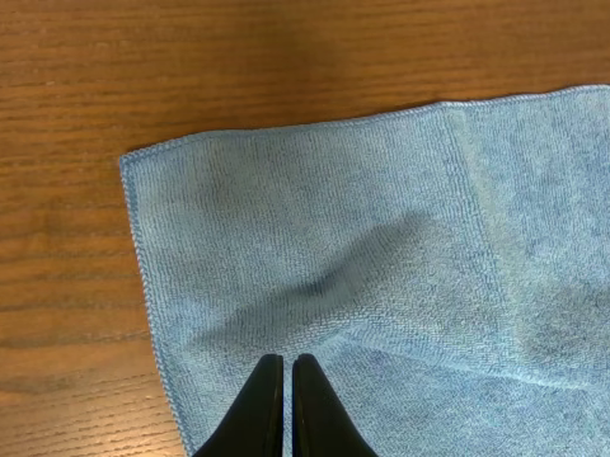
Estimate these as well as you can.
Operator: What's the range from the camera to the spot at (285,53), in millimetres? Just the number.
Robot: 209
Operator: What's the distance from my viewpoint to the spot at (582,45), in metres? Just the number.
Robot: 0.247
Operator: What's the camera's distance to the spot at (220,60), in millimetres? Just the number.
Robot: 202
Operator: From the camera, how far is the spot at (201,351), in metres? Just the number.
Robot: 0.184
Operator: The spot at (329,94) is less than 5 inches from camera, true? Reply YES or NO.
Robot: NO
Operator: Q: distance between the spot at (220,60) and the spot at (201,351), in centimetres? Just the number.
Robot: 14.0
